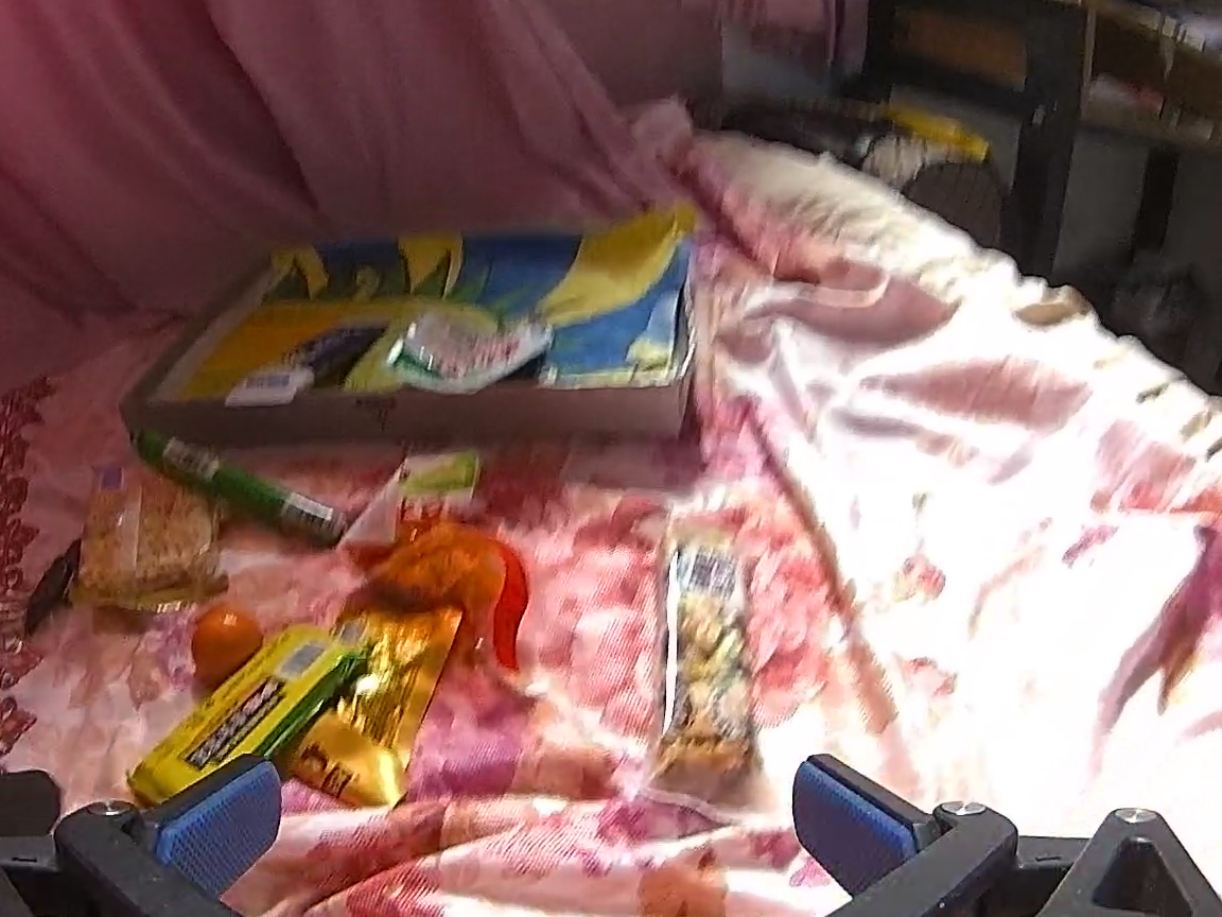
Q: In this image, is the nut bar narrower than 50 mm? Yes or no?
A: Yes.
